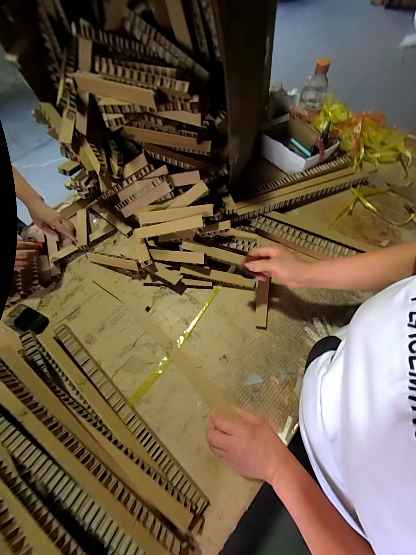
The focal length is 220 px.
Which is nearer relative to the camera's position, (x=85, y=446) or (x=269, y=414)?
(x=85, y=446)

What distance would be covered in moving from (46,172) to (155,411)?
2171 millimetres

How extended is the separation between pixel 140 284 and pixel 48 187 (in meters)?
1.937

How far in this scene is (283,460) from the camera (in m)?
0.338

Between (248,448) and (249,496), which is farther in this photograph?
(249,496)

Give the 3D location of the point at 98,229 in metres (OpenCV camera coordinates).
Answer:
(-0.357, -0.157, 0.701)

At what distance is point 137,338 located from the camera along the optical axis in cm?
53.6

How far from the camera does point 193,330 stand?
1.781 ft

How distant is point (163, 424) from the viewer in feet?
1.522

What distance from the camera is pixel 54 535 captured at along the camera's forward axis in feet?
1.039

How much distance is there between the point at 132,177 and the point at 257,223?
14.72 inches

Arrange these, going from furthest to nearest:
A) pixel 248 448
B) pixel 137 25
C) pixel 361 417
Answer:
pixel 137 25, pixel 248 448, pixel 361 417

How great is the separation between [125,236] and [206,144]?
353 millimetres

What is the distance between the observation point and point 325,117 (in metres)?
0.727

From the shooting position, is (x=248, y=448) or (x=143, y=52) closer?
(x=248, y=448)

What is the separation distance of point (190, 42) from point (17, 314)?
73.5 centimetres

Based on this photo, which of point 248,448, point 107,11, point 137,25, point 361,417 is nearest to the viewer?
point 361,417

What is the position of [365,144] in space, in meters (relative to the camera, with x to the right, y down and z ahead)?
(0.542, -0.456, 0.739)

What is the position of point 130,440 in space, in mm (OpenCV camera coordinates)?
(-154, 322, 426)

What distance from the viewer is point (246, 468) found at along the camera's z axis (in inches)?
13.96

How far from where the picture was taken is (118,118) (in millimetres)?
434

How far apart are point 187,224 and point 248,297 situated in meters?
0.244

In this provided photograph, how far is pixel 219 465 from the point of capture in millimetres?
425
